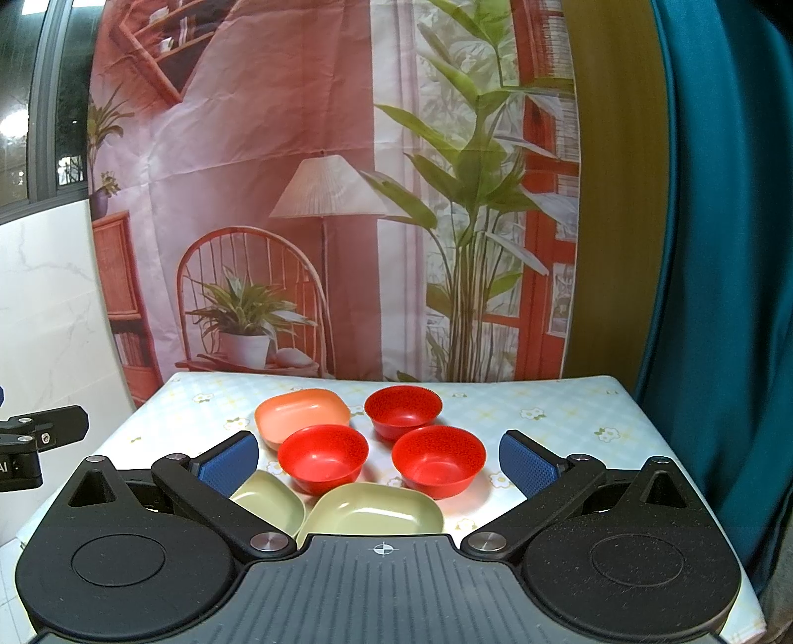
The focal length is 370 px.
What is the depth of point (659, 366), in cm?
55.9
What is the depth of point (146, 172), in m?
0.713
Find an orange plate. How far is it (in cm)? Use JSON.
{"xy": [279, 416], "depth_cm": 59.9}
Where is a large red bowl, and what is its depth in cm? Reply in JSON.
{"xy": [436, 459], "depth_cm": 48.7}
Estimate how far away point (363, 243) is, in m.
0.706
